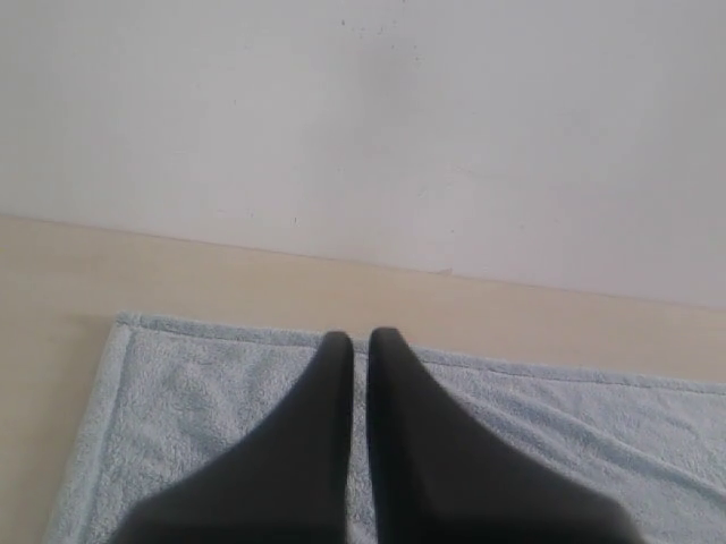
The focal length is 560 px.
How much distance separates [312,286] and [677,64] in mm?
473

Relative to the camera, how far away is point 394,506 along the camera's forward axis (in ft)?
0.244

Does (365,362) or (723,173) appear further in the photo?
(723,173)

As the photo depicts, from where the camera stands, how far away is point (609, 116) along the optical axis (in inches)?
25.40

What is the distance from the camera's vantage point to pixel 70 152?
22.51 inches

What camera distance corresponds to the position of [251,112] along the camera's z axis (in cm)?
57.6

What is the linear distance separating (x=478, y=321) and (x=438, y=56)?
0.995 ft

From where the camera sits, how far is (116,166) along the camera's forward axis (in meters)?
0.587

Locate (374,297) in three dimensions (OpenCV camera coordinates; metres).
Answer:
(0.017, 0.059, 0.648)

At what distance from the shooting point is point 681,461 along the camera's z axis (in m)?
0.526

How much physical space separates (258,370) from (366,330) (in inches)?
5.41

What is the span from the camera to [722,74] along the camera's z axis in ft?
2.084

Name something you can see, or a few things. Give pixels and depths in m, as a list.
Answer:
- towel (545, 431): 0.516 m

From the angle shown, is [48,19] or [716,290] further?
[716,290]

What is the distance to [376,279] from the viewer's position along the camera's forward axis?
0.688 metres

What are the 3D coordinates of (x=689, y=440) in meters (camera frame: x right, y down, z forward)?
(0.326, 0.192, 0.560)

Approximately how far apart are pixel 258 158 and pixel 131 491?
356 millimetres

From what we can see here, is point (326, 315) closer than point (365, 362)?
No
